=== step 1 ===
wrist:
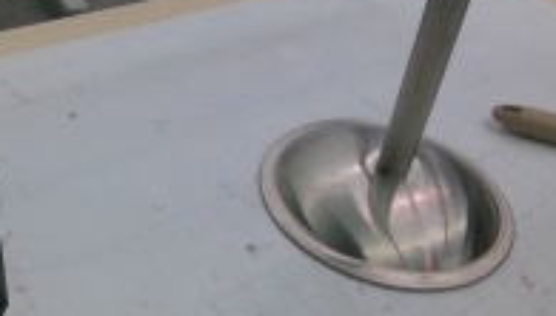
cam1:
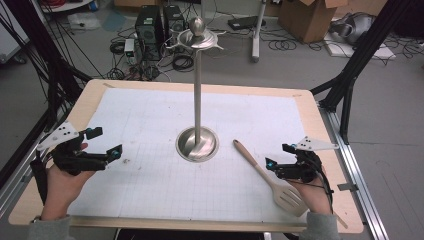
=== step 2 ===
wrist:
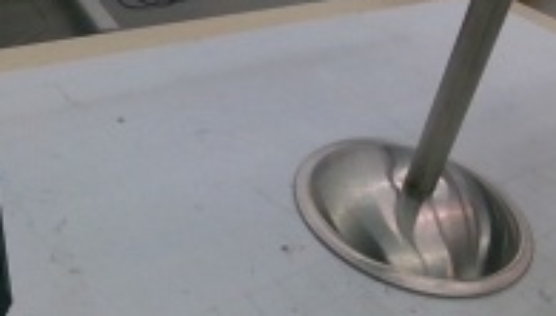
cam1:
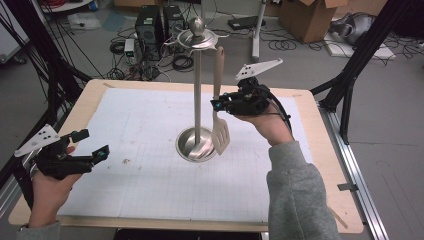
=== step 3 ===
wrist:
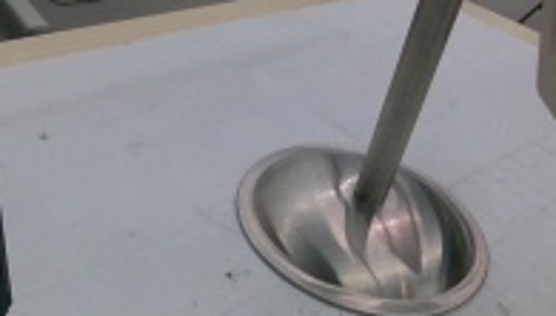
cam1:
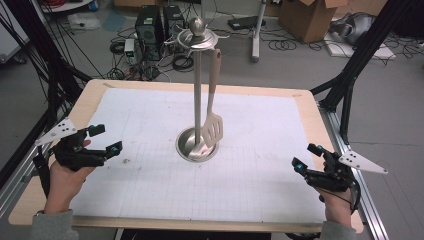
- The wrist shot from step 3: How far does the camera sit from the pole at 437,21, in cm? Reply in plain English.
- In camera coordinates, the pole at 437,21 has a depth of 29.6 cm.
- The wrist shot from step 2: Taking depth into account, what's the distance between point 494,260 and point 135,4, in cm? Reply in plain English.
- The direct distance between point 494,260 and point 135,4 works out to 192.9 cm.
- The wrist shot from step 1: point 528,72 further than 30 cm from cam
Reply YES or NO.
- YES.
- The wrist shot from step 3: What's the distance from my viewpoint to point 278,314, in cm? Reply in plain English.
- Measured from the camera, point 278,314 is 30.3 cm away.
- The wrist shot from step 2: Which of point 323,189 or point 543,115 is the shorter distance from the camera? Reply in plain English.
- Of point 323,189 and point 543,115, the lower depth value goes to point 323,189.
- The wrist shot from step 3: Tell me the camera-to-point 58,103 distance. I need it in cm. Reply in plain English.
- The camera is separated from point 58,103 by 41.4 cm.
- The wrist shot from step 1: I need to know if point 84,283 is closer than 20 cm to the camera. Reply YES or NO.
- NO.
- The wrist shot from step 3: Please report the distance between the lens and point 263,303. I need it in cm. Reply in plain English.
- The distance between the lens and point 263,303 is 30.7 cm.
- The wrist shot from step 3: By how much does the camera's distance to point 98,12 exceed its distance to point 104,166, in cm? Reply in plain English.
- Along the optical axis, point 98,12 is offset behind point 104,166 by 160.4 cm.
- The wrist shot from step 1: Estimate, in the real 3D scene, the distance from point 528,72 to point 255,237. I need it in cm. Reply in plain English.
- distance from point 528,72 to point 255,237 is roughly 31.8 cm
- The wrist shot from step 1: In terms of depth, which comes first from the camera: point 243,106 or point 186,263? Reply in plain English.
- In the comparison between point 243,106 and point 186,263, the closer to the camera is point 186,263.
